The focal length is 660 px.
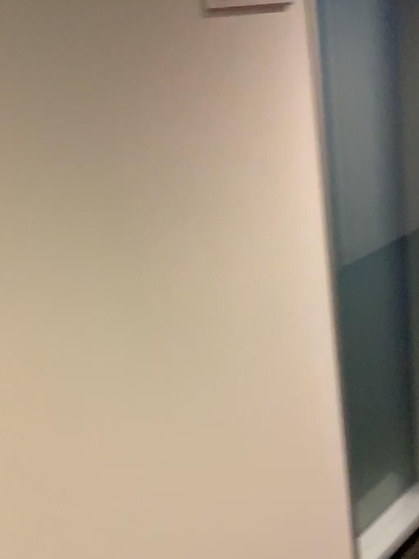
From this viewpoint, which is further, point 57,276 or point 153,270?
point 153,270

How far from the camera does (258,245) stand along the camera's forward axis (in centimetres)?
126

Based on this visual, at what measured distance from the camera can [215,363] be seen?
123 cm

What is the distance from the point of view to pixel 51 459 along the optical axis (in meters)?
1.02

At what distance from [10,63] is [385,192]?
1.13 m

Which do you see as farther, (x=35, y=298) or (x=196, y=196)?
(x=196, y=196)

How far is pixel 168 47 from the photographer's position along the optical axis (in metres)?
1.05

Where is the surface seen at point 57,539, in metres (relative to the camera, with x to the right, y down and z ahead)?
(-0.24, 0.40, 1.05)

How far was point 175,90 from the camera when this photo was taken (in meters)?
1.07

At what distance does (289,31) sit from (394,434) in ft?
4.02

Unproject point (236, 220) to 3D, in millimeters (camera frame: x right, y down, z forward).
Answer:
(50, -108, 1212)

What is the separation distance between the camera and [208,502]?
4.20ft

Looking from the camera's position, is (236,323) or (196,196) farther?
(236,323)

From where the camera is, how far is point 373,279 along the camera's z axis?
1.78 metres

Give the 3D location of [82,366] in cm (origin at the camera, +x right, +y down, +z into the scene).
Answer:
(-20, 13, 103)

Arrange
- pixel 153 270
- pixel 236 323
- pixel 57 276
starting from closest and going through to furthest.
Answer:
pixel 57 276, pixel 153 270, pixel 236 323

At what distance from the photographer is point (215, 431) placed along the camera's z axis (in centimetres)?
126

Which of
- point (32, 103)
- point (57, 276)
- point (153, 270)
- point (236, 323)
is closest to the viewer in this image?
point (32, 103)

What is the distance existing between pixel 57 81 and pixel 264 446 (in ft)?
2.72

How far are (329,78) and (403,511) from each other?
1255 mm

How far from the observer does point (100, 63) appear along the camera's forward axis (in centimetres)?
97

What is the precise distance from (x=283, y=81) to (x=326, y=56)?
260 mm

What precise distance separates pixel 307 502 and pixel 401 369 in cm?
56
